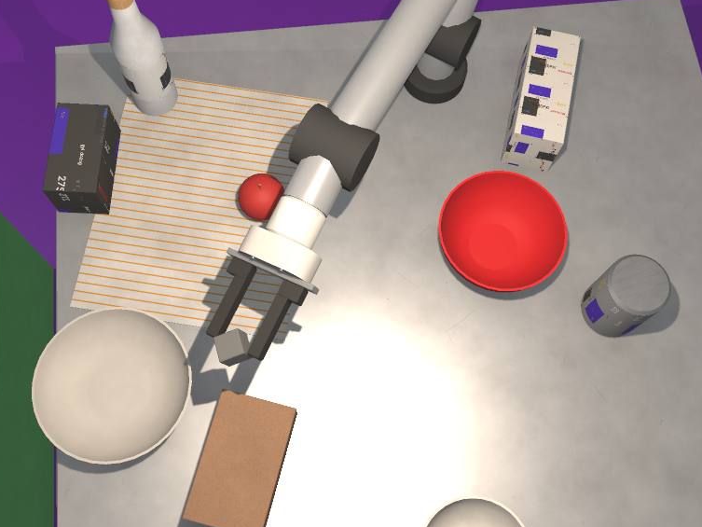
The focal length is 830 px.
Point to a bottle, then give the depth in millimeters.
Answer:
(139,52), 988 millimeters

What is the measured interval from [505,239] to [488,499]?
33.4cm

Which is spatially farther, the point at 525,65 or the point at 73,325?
the point at 525,65

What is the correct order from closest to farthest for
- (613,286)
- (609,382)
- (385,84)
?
(385,84) < (613,286) < (609,382)

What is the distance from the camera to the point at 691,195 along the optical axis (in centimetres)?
111.5

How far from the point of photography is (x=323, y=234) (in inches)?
42.44

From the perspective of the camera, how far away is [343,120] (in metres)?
0.850

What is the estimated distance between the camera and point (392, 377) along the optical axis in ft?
3.348

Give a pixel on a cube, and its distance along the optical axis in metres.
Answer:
[232,347], 0.822 metres

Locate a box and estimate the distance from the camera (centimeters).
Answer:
(240,464), 93.8 centimeters

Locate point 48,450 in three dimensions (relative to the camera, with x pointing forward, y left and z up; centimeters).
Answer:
(182.4, 66.5, -40.9)

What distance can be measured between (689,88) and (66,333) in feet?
2.937

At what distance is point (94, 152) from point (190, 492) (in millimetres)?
427

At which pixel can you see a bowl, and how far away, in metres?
[111,385], 1.001 metres

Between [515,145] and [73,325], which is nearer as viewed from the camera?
[73,325]

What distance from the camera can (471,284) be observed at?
1063mm

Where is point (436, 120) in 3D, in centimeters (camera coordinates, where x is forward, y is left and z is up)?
(113.8, -11.7, 19.5)

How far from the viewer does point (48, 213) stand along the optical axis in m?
2.051

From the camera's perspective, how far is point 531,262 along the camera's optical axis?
3.477 feet

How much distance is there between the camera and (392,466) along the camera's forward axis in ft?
3.234

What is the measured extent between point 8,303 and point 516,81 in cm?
110.1
